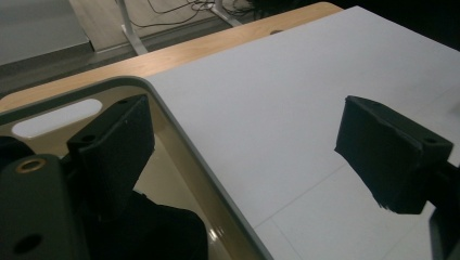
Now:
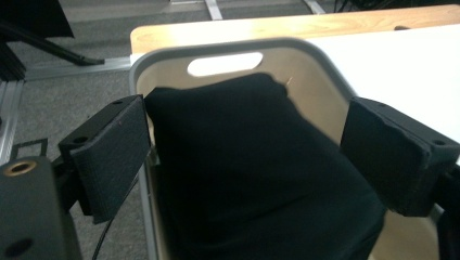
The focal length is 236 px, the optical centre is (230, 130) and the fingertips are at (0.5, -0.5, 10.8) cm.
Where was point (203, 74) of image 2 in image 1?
[40, 133]
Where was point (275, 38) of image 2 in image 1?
[101, 81]
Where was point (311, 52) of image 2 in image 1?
[144, 85]
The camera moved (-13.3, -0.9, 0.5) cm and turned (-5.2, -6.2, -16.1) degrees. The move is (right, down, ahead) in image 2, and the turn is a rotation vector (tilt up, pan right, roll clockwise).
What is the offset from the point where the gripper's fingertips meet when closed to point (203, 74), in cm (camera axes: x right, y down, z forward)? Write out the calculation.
In image 1: (40, 133)
Lens distortion: small
With the camera's turn undone = (40, 133) rotated by (5.2, 6.2, 16.1) degrees = (86, 66)
Disparity in x = 86 − 203 = -117 px
Pixels from centre = 86 − 230 = -144 px
Depth = (focal length × move right − pixels from centre × move ahead) ÷ disparity = (236 × (-13.3) − (-144) × 0.5) ÷ (-117) = (-3138.8 − (-72)) ÷ (-117) = -3066.8 ÷ (-117) = 26.2 cm
Right of the camera = (x − centre x) × depth ÷ focal length = (203 − 230) × 26.2 ÷ 236 = -3.0 cm
Down from the camera = (y − centre y) × depth ÷ focal length = (74 − 130) × 26.2 ÷ 236 = -6.2 cm
From the fingertips = (right, down, depth) − fingertips = (-3.0, -6.2, 26.2) − (0.5, -0.5, 10.8) = (-3.5, -5.7, 15.4) cm
Between the fingers? no
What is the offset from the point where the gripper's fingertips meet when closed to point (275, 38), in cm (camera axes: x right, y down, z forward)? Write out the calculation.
In image 1: (101, 81)
Lens distortion: small
With the camera's turn undone = (101, 81) rotated by (5.2, 6.2, 16.1) degrees = (150, 31)
Disparity in x = 150 − 275 = -125 px
Pixels from centre = 150 − 230 = -80 px
Depth = (focal length × move right − pixels from centre × move ahead) ÷ disparity = (236 × (-13.3) − (-80) × 0.5) ÷ (-125) = (-3138.8 − (-40)) ÷ (-125) = -3098.8 ÷ (-125) = 24.8 cm
Right of the camera = (x − centre x) × depth ÷ focal length = (275 − 230) × 24.8 ÷ 236 = 4.7 cm
Down from the camera = (y − centre y) × depth ÷ focal length = (38 − 130) × 24.8 ÷ 236 = -9.7 cm
From the fingertips = (right, down, depth) − fingertips = (4.7, -9.7, 24.8) − (0.5, -0.5, 10.8) = (4.2, -9.2, 14.0) cm
Between the fingers? no
